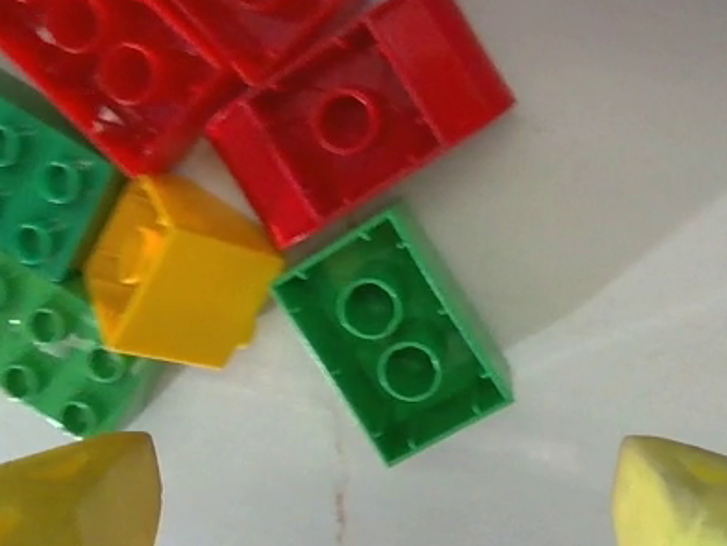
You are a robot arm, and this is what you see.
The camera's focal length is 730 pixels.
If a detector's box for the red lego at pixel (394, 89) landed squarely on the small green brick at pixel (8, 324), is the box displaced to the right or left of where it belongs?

Left

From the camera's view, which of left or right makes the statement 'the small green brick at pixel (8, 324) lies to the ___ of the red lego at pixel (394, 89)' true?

Left

